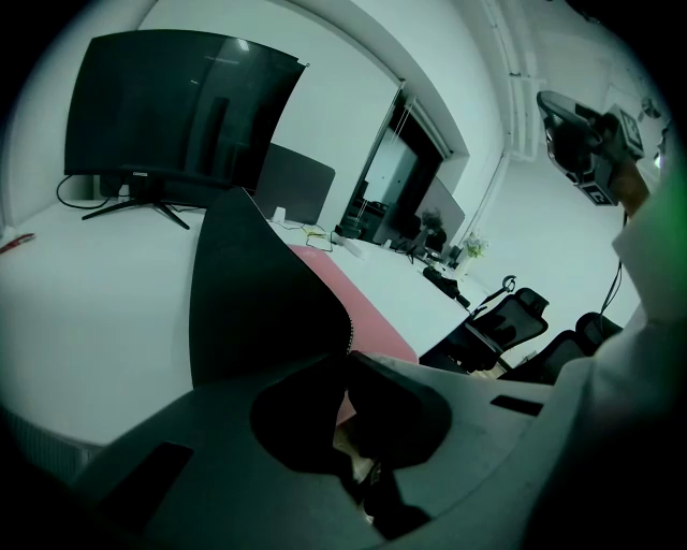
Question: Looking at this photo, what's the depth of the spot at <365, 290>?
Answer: 0.402m

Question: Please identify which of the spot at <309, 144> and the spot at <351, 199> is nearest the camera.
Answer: the spot at <309, 144>

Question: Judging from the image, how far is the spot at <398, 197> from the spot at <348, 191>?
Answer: 0.651m

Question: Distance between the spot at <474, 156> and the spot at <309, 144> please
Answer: 1.621m

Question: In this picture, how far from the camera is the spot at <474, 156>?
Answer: 1.110m

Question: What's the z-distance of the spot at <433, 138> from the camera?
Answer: 1.007m

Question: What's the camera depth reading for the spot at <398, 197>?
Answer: 1.331m

